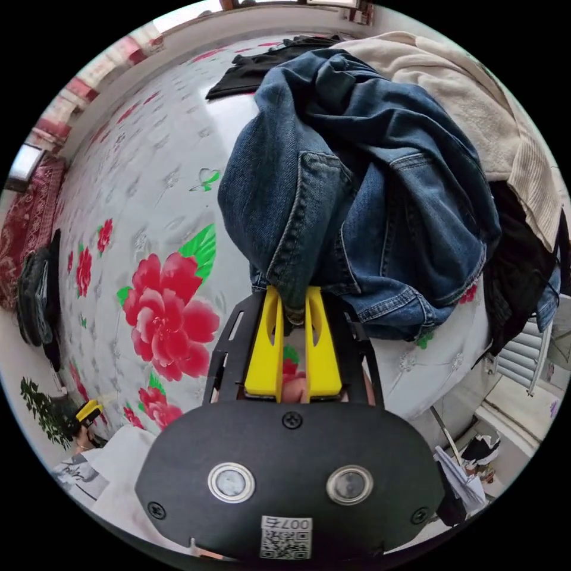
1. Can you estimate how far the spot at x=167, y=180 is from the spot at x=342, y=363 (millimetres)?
361
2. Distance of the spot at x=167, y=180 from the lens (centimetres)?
21.3
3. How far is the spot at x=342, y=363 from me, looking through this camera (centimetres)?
6.8
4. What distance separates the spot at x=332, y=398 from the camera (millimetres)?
59
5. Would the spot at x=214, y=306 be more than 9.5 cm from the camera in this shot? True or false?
True.
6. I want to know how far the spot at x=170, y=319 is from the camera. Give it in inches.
8.4
